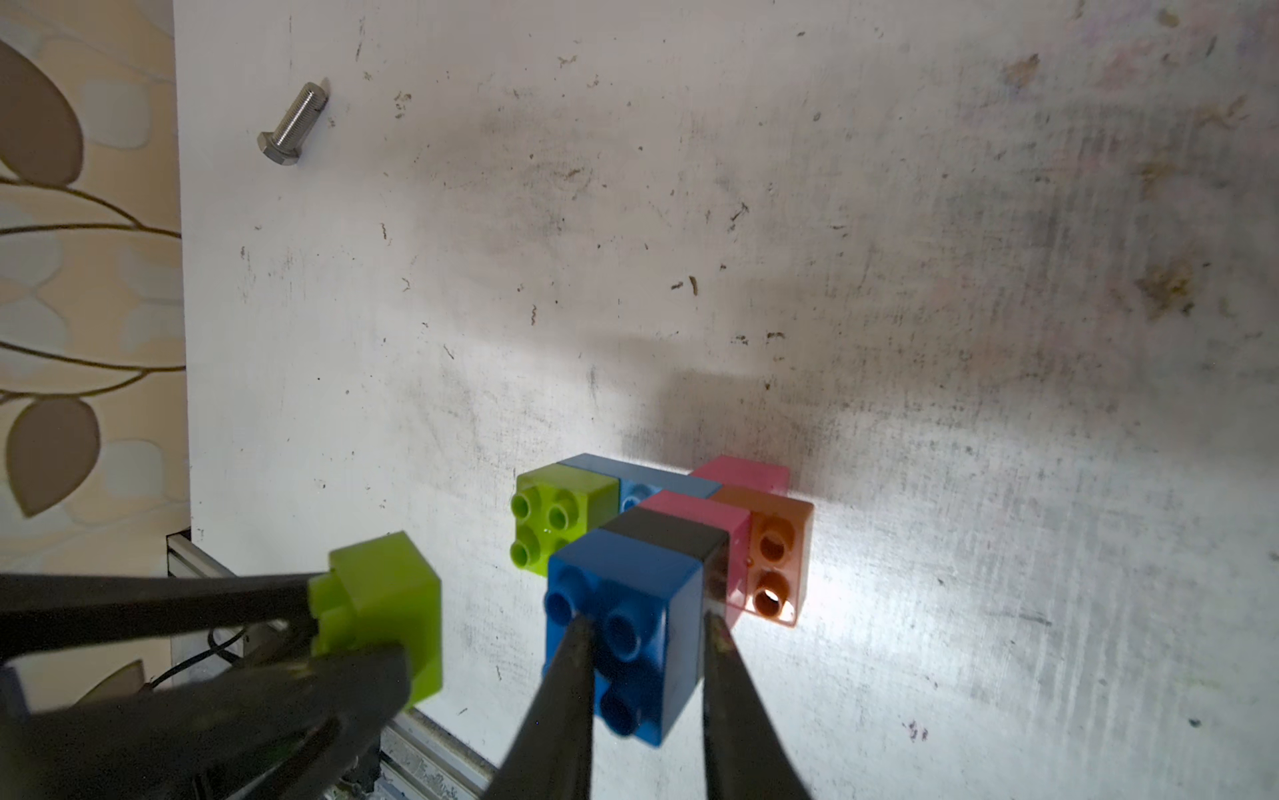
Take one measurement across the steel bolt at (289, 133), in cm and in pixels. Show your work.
True size ≈ 6.7 cm
Edges: (268, 157), (326, 95)
Apparent size = √((326 − 268)² + (157 − 95)²) = 85 px
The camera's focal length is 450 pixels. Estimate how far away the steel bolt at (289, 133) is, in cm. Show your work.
Distance from the camera = focal length × true size / apparent size = 450 × 6.7 / 85 = 35.5 cm
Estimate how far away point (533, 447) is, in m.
0.253
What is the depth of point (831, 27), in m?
0.175
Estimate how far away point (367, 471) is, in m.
0.325
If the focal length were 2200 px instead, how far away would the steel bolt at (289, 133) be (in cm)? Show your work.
Distance from the camera = focal length × true size / apparent size = 2200 × 6.7 / 85 = 173.4 cm
